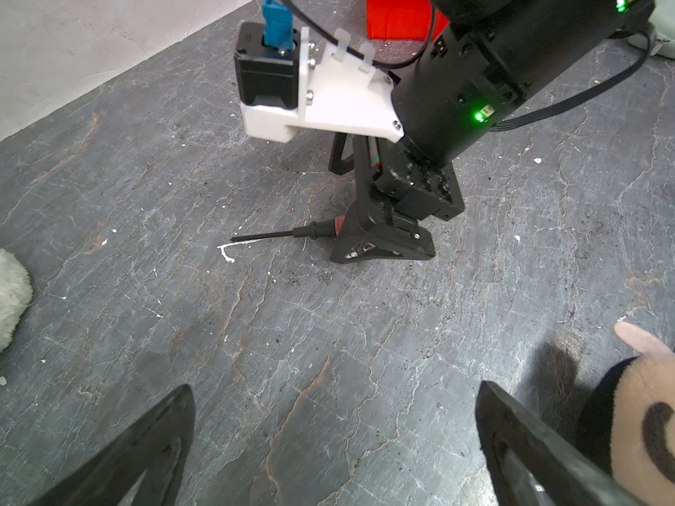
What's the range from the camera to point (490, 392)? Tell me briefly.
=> Estimated at 8.8 cm.
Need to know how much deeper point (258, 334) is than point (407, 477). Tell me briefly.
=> About 4.9 cm.
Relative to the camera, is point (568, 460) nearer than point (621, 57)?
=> Yep.
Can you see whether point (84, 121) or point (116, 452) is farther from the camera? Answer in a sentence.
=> That would be point (84, 121).
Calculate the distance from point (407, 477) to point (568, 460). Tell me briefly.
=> About 16.2 cm.
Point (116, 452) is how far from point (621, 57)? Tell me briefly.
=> Around 58.5 cm, point to point.
